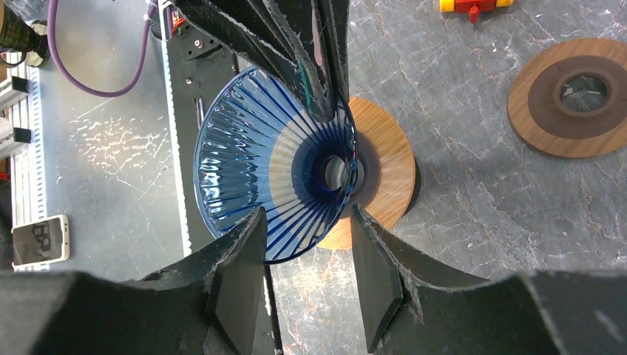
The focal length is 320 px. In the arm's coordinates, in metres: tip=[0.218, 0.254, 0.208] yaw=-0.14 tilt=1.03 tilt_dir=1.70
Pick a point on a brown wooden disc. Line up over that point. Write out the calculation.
Brown wooden disc: at (567, 133)
Spot straight below the gripper: (388, 209)
Gap right in the picture: about 0.152 m
Gap up in the picture: about 0.064 m
Picture right, in the arm's axes = (cos(yaw), sin(yaw)) = (cos(-0.14), sin(-0.14)) = (0.990, -0.140)
Picture up, in the arm's axes = (-sin(yaw), cos(yaw)) = (0.140, 0.990)
Move = gap right * picture right + gap up * picture up = 0.152 * (0.990, -0.140) + 0.064 * (0.140, 0.990) = (0.159, 0.042) m
Goal = tip + move = (0.218, 0.254) + (0.159, 0.042) = (0.377, 0.296) m
Distance to move = sqrt(0.159^2 + 0.042^2) = 0.164 m
Lined up to begin with (within 0.02 m)? 0.164 >= 0.02, so no
